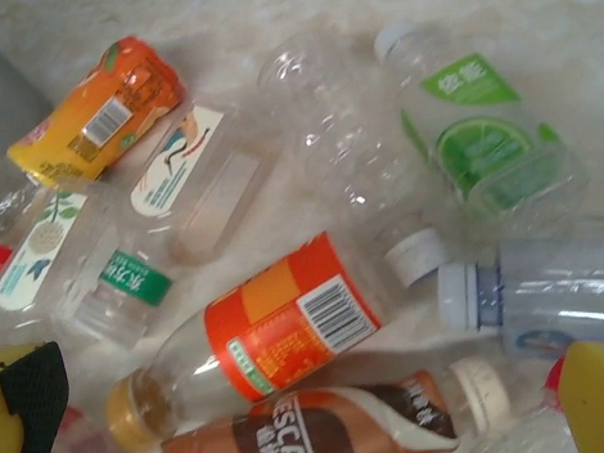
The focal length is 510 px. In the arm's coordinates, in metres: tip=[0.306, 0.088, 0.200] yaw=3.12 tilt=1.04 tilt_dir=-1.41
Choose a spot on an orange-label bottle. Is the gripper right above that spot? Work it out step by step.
Orange-label bottle: pixel (131, 88)
Spot straight below the gripper: (417, 438)
Offset right in the picture ≈ -0.174 m
Offset up in the picture ≈ 0.229 m
Picture right, in the arm's axes = (cos(yaw), sin(yaw)) = (cos(3.12), sin(3.12)) = (-1.000, 0.022)
Picture up, in the arm's axes = (-sin(yaw), cos(yaw)) = (-0.022, -1.000)
Move = offset right · picture right + offset up · picture up = -0.174 · (-1.000, 0.022) + 0.229 · (-0.022, -1.000) = (0.169, -0.233) m
New position = tip + move = (0.306, 0.088) + (0.169, -0.233) = (0.475, -0.145) m
Distance to move = √(0.169² + (-0.233)²) = 0.288 m
Lined up (within 0.02 m)? 0.288 ≥ 0.02, so no
